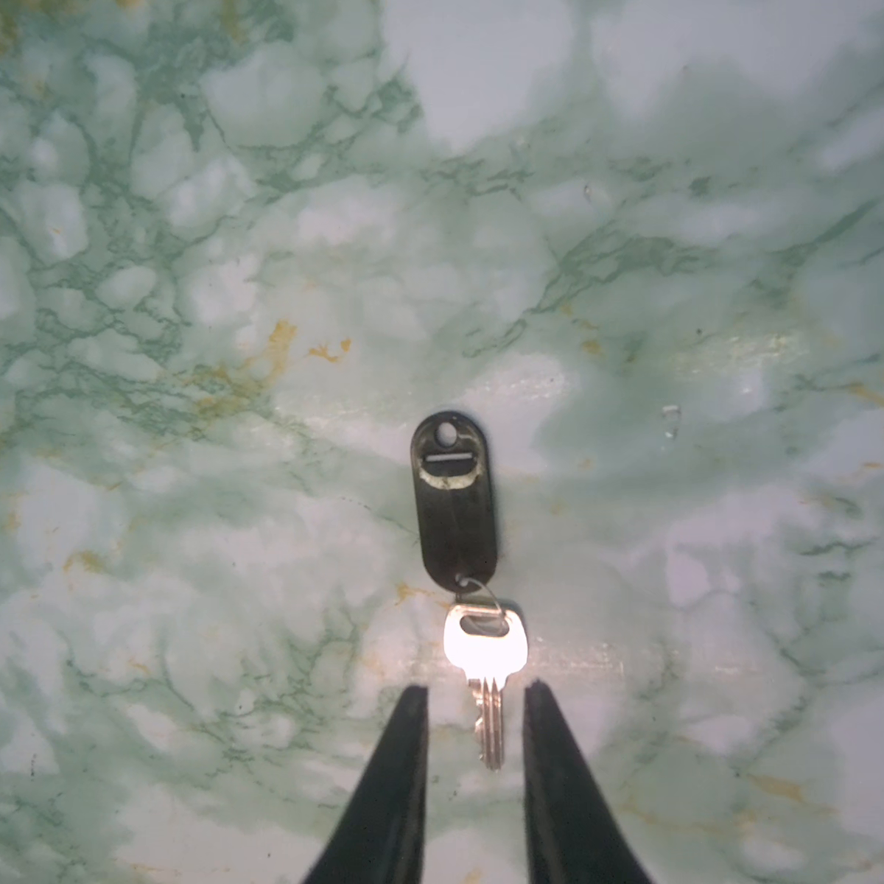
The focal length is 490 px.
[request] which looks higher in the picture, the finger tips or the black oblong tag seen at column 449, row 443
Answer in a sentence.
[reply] The black oblong tag seen at column 449, row 443 is higher in the picture.
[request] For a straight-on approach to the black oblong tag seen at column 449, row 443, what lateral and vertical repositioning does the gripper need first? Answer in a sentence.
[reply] Pointing the fingers straight at the black oblong tag seen at column 449, row 443 calls for a shift of 0.004m to the left and 0.023m up.
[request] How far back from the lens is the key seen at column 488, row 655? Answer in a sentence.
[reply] The scene depth at the key seen at column 488, row 655 is 0.145m.
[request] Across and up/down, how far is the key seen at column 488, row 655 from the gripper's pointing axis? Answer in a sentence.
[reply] To line the gripper up with the key seen at column 488, row 655 in its own frame, it should move 0.006m to the right and 0.033m down.
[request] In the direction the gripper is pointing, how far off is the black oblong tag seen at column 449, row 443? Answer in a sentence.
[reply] The fingertips would come level with the black oblong tag seen at column 449, row 443 after a forward move of 0.058m.
